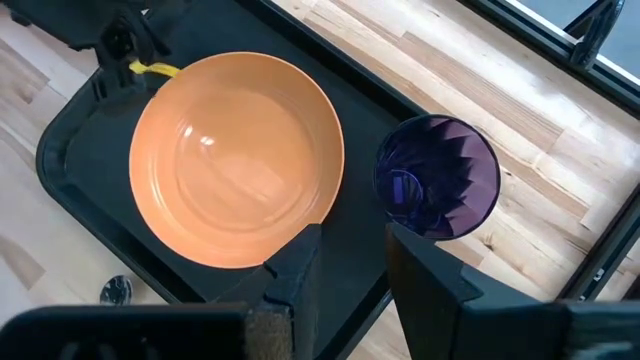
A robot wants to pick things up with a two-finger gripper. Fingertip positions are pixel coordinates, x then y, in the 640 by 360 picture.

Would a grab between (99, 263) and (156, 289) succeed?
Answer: No

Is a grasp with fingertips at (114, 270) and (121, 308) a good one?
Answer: Yes

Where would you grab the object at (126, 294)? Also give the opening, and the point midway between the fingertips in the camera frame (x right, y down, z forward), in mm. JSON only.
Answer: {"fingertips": [[118, 308], [119, 266]], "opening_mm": 48, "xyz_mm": [-248, 128, 384]}

